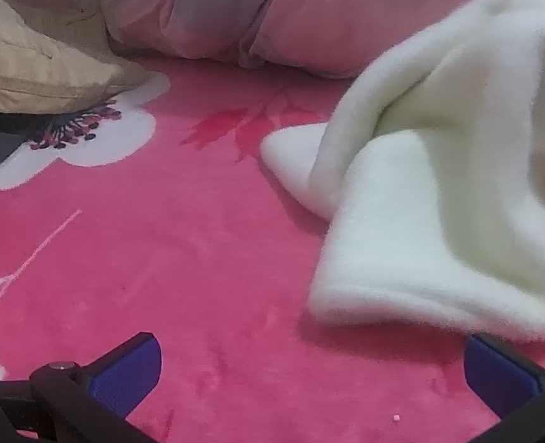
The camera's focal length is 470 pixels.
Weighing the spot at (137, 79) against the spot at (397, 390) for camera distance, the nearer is the spot at (397, 390).
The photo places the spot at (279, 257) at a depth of 27.6 cm.
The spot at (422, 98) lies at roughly 24.1 cm from the camera.
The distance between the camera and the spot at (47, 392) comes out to 8.5 cm.
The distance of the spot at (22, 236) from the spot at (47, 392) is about 23.0 cm.
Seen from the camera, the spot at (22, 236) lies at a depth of 28.1 cm.
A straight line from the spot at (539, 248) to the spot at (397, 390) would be 9.6 cm long.
